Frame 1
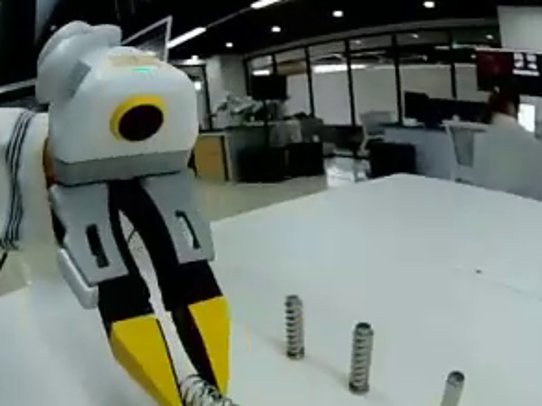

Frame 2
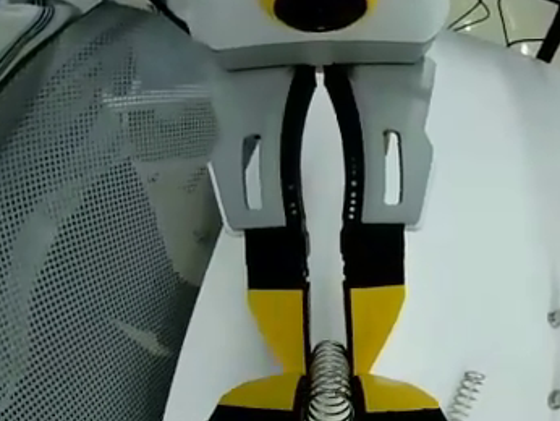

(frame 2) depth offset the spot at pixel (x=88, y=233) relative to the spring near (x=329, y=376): 0.1 meters.
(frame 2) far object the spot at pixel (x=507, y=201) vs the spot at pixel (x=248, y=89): The spot at pixel (x=507, y=201).
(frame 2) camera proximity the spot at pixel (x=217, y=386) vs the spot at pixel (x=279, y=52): The spot at pixel (x=279, y=52).
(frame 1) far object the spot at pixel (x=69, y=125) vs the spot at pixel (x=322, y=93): The spot at pixel (x=322, y=93).
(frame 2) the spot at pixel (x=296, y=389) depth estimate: 0.1 meters.
